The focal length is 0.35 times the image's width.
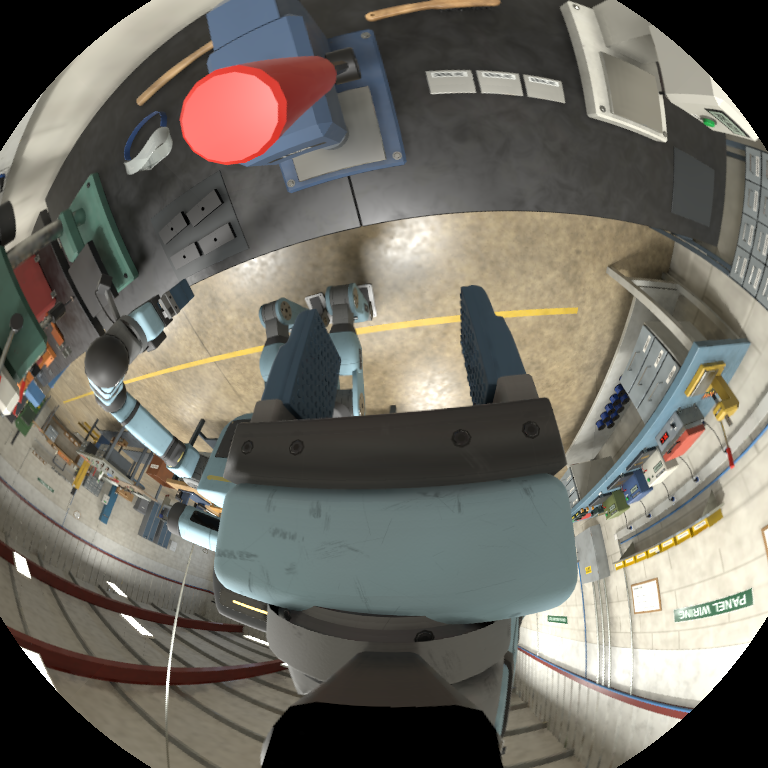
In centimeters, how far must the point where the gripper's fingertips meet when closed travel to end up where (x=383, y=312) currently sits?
159.7

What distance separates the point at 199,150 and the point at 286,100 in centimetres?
2.3

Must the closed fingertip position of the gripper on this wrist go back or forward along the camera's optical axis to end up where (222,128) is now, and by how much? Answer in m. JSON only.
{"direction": "back", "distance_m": 0.097}

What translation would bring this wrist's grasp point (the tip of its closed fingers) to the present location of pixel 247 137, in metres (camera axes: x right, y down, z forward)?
(-0.034, -0.025, -0.093)

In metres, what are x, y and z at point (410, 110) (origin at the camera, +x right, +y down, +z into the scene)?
(0.051, -0.522, 0.326)

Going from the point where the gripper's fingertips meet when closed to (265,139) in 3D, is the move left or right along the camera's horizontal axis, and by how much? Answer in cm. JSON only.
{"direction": "left", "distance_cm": 3.0}

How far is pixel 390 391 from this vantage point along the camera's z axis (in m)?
2.17

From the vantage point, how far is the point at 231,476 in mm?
68

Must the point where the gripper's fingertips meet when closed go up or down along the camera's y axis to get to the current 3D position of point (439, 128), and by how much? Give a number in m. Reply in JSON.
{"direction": "up", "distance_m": 0.466}

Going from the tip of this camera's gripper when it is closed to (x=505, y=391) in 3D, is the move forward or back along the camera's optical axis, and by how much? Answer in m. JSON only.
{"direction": "back", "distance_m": 0.056}

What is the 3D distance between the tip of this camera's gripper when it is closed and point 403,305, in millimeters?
1568

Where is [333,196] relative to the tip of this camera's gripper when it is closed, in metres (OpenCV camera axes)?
(-0.110, -0.365, 0.338)

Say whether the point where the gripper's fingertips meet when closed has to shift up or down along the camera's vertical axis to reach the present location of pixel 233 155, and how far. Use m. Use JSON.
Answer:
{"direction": "up", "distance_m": 0.024}

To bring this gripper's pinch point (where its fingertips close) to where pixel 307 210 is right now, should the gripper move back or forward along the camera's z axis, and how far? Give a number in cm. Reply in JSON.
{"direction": "forward", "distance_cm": 36.0}

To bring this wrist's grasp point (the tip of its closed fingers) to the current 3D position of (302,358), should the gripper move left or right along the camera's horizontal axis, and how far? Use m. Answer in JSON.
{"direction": "left", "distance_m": 0.036}

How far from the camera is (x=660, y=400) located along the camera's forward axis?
897mm

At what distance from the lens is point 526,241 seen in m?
1.24

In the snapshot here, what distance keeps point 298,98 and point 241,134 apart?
0.057 ft

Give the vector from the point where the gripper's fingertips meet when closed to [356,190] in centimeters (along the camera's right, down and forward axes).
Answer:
(-6.1, -37.1, 32.9)
